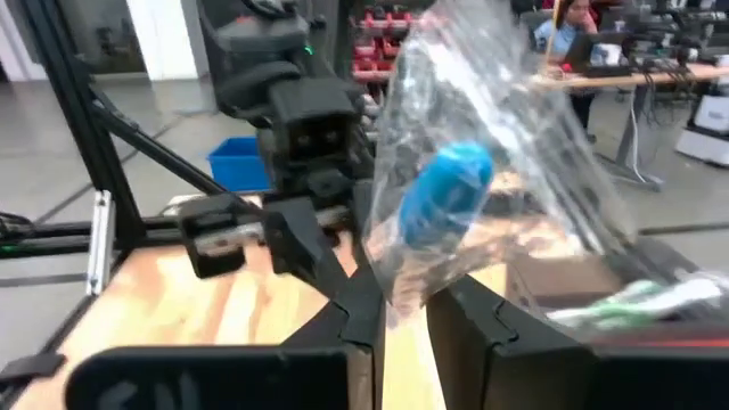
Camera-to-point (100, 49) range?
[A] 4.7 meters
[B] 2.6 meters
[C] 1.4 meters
A
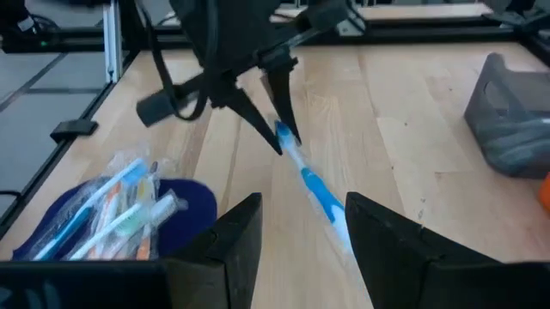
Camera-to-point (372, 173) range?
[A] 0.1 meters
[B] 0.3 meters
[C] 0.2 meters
B
